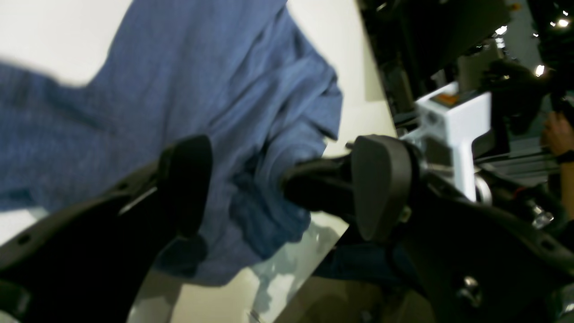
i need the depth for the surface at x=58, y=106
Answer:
16.4 cm
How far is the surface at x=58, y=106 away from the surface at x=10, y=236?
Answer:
8.6 cm
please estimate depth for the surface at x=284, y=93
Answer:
30.1 cm
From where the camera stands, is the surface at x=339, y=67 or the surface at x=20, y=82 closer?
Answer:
The surface at x=20, y=82
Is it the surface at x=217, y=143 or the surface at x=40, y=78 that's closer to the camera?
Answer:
The surface at x=40, y=78
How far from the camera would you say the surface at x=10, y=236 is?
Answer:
14.2 cm
